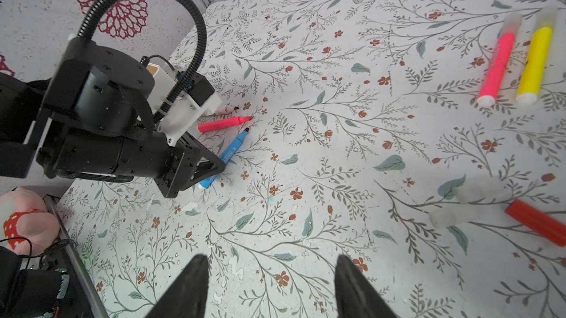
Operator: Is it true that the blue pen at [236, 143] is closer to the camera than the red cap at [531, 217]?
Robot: no
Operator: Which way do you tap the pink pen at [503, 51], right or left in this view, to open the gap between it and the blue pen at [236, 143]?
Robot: right
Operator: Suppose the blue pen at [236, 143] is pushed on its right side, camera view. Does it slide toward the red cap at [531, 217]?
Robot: no
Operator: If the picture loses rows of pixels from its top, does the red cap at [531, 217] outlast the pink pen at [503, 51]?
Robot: yes
